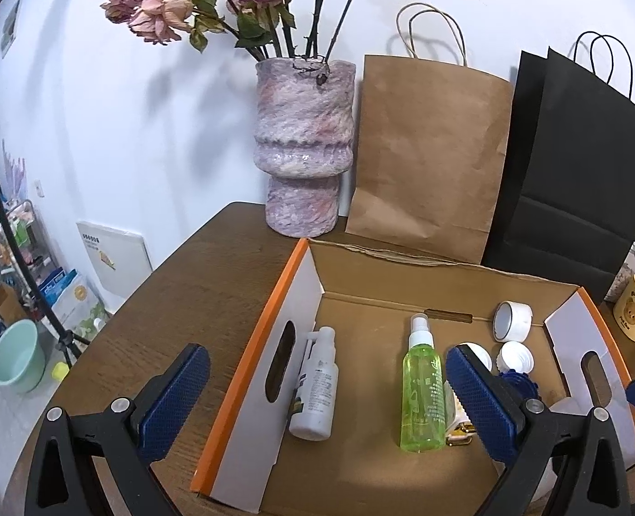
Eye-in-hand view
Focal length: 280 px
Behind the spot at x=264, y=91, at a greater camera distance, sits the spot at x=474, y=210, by 5.1cm.
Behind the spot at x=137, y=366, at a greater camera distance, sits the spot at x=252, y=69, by 16.4cm.
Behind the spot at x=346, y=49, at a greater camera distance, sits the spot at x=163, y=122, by 13.9cm.
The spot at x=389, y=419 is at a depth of 18.4cm.
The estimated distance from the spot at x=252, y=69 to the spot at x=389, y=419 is 49.4cm.
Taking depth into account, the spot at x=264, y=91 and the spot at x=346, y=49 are 15.3cm apart.
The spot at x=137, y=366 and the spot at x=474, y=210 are 42.8cm apart.
